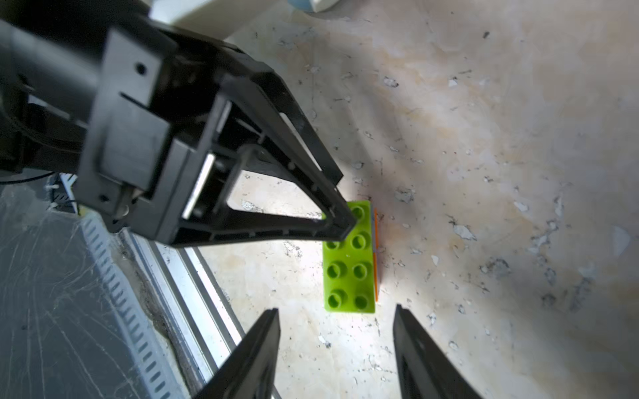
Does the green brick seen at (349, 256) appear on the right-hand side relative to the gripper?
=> Yep
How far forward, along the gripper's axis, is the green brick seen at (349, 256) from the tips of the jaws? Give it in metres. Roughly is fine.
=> 0.04 m
